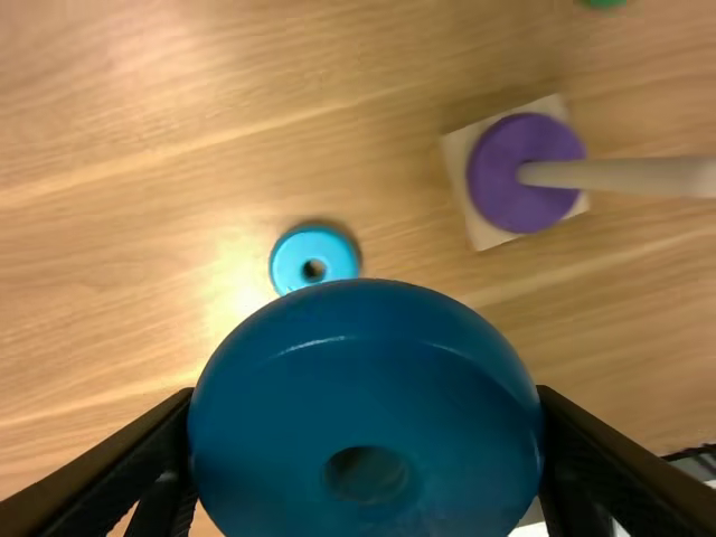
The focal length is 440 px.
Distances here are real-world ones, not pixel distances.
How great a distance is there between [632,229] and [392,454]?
0.33 m

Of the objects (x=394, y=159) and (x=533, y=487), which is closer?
(x=533, y=487)

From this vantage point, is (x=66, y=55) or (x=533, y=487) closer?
(x=533, y=487)

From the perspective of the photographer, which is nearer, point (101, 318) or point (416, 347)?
point (416, 347)

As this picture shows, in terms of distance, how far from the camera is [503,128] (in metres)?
0.27

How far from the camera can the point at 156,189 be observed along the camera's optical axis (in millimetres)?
307

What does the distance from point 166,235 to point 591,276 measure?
12.61 inches

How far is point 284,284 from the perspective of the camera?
1.006 ft

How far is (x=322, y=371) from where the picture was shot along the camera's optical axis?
0.07 metres

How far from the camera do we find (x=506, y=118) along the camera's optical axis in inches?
10.94

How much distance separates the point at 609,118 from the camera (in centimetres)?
31.0

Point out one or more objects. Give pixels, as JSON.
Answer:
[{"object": "dark blue ring", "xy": [368, 392]}]

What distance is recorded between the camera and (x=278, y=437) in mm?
75

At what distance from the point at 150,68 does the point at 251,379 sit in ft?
0.95

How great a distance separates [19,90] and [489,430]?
359 mm

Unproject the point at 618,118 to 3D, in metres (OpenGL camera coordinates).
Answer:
(0.183, 0.106, -0.310)

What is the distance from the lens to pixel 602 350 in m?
0.35

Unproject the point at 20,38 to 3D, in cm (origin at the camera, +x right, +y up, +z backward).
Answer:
(-22.1, 14.8, -28.1)
